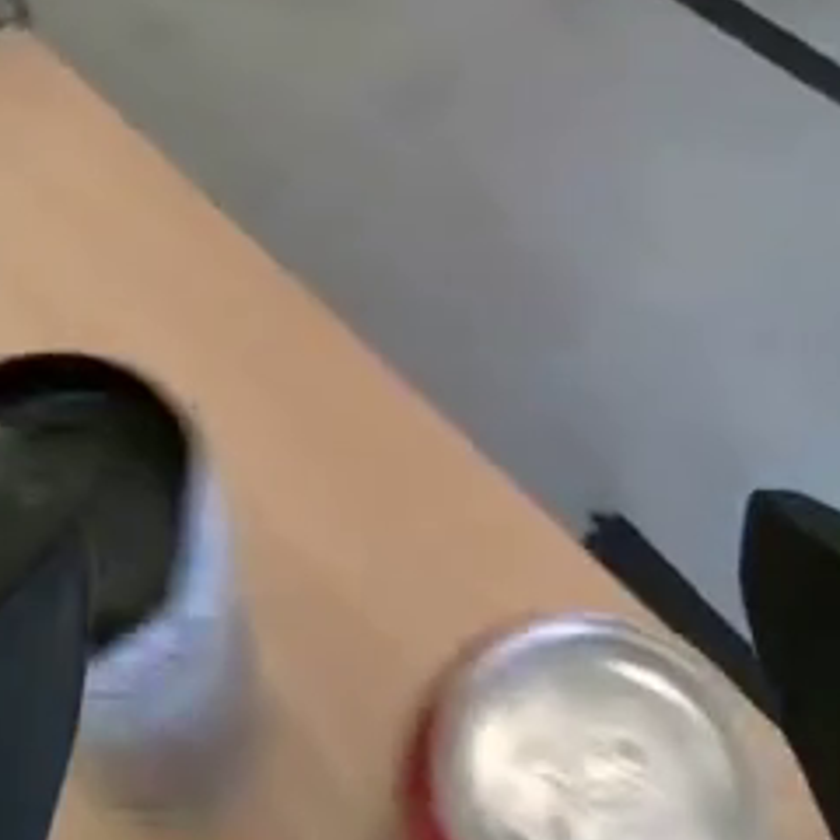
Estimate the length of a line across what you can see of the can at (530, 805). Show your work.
Physical size ≈ 5.7 cm
Opposite edges: (404, 805), (761, 805)
Size in the image = 761 - 404 = 357 px
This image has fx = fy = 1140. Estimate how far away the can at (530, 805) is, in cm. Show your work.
Depth = focal length · physical size / size in the image = 1140 · 5.7 / 357 = 18.2 cm
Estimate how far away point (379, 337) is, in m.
1.415
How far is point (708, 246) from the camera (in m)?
1.466
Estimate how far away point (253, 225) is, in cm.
150.3
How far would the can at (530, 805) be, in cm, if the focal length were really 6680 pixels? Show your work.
Depth = focal length · physical size / size in the image = 6680 · 5.7 / 357 = 106.7 cm
